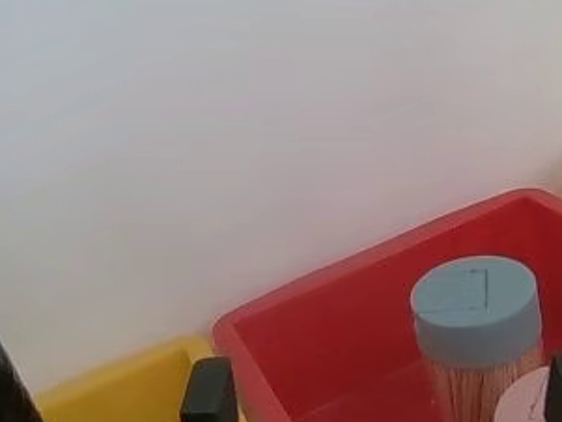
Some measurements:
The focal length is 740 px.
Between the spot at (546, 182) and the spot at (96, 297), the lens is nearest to the spot at (96, 297).
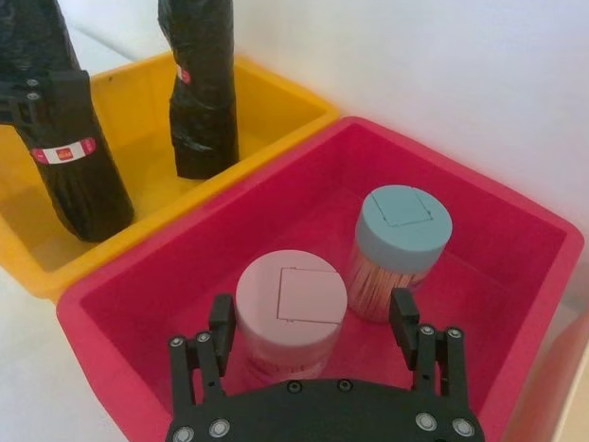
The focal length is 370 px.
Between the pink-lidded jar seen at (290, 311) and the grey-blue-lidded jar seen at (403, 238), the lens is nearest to the pink-lidded jar.
